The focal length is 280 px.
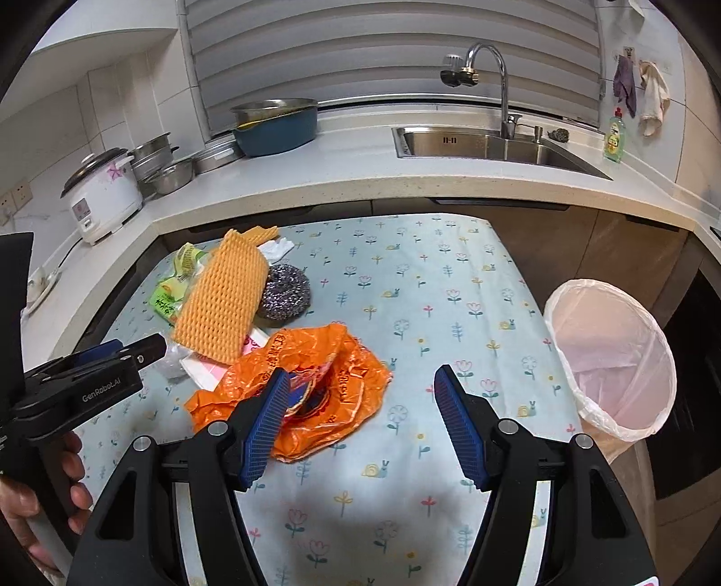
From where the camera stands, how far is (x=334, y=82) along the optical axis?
2.515ft

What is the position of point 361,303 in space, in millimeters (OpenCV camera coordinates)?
(-1, 0, 322)

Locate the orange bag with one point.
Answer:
[316, 383]

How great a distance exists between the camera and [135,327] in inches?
13.87

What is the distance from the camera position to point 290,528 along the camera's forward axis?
156 mm

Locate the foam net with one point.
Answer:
(221, 302)

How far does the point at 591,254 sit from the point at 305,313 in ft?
2.195

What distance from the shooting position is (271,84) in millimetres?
760

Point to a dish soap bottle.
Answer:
(614, 138)

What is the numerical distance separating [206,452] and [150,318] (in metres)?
0.430

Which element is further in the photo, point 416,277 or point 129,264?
point 129,264

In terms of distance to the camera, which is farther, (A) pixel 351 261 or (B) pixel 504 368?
(A) pixel 351 261

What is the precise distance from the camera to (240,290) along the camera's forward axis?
0.849ft

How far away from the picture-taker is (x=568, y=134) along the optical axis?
0.684 meters

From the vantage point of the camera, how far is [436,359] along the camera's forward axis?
0.254 meters

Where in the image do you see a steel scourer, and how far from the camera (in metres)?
[286,293], 0.298 metres

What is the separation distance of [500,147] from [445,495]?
0.976 meters

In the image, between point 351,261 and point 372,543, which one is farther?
point 351,261

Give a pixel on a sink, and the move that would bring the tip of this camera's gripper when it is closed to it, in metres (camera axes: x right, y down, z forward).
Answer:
(491, 144), offset (0.436, -0.572, 0.632)

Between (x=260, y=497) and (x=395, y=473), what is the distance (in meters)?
0.111

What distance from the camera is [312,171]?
51.1 centimetres

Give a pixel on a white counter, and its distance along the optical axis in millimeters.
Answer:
(316,180), 463 millimeters

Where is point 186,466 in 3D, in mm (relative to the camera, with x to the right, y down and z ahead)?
(-53, 49, 61)
